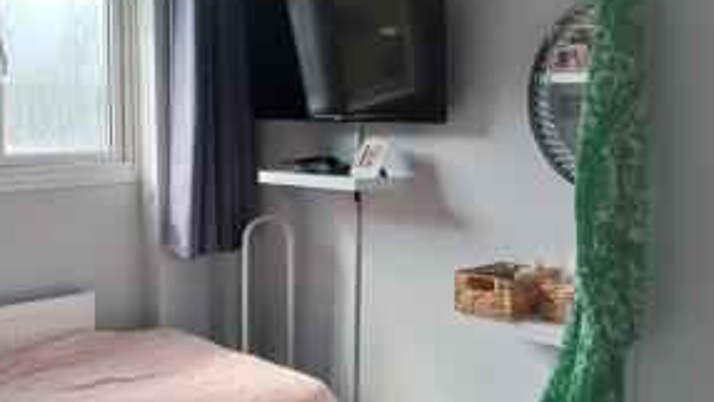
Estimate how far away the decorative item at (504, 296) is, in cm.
253.8
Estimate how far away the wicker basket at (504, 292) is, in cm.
253.8
